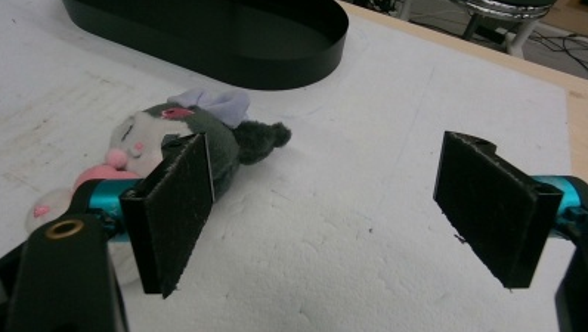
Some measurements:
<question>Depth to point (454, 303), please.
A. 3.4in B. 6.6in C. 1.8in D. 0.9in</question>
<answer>B</answer>
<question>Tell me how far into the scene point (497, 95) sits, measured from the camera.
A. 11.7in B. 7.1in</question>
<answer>A</answer>
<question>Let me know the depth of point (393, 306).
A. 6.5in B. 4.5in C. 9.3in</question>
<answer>A</answer>
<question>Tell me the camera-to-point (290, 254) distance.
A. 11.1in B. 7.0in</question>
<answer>B</answer>
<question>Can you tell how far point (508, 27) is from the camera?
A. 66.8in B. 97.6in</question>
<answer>A</answer>
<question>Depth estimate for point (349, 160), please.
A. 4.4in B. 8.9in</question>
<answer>B</answer>
